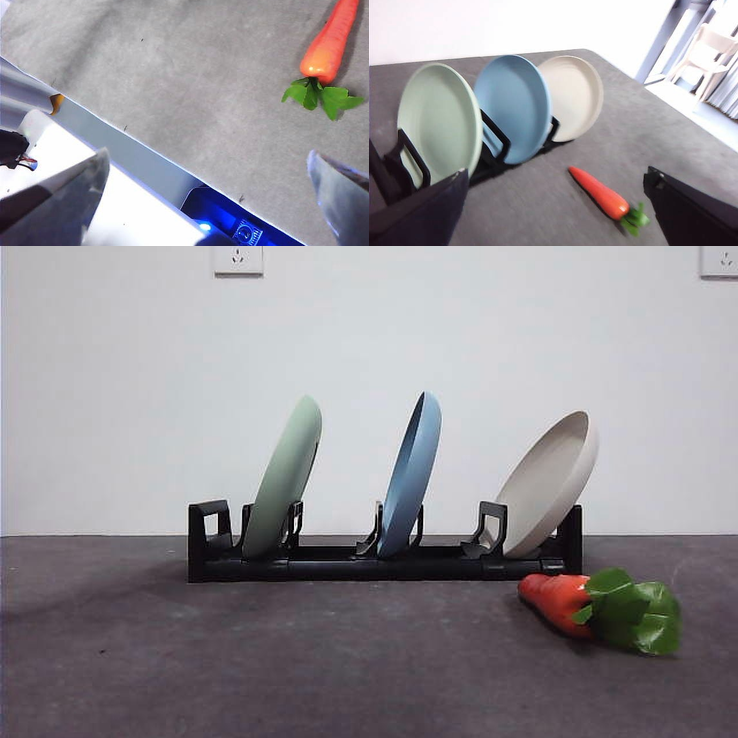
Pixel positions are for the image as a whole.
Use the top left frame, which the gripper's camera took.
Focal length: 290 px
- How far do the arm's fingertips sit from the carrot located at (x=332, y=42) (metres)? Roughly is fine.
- 0.27 m
